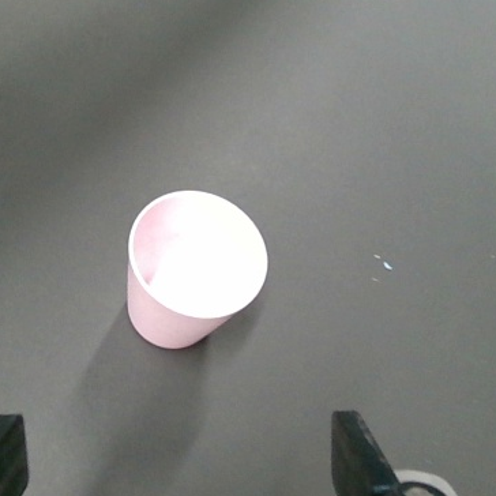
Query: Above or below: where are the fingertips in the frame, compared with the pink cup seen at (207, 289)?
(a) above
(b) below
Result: b
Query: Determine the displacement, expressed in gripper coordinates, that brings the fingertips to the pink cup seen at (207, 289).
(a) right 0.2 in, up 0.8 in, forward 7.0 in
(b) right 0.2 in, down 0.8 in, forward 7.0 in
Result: a
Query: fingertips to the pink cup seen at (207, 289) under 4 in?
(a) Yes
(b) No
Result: b
